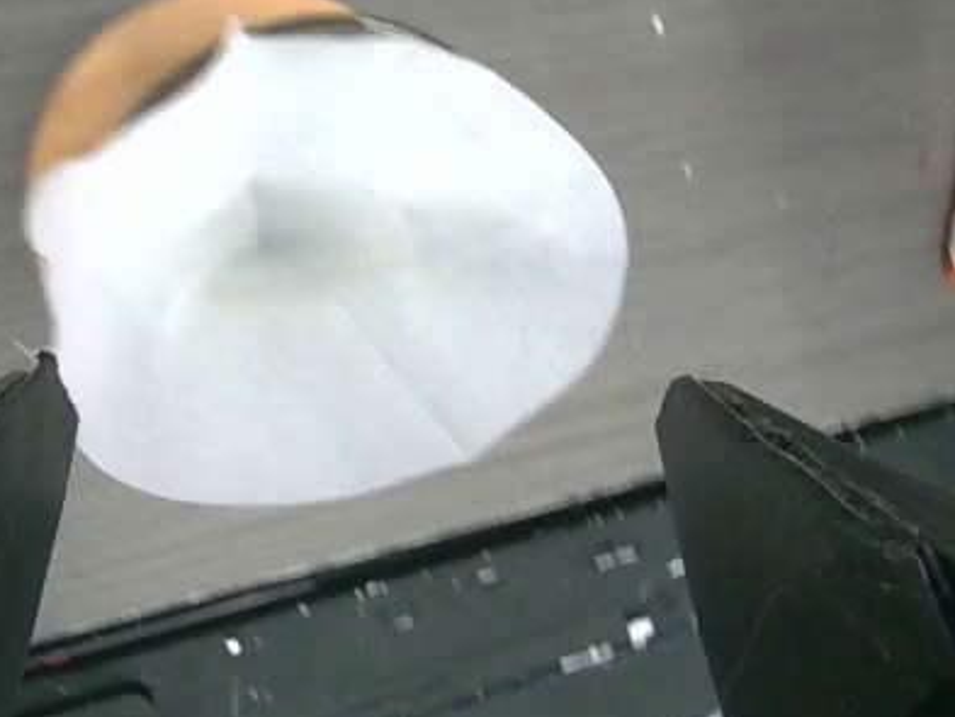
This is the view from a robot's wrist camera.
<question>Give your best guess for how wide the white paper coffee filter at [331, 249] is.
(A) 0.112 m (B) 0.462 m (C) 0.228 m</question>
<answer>(A)</answer>
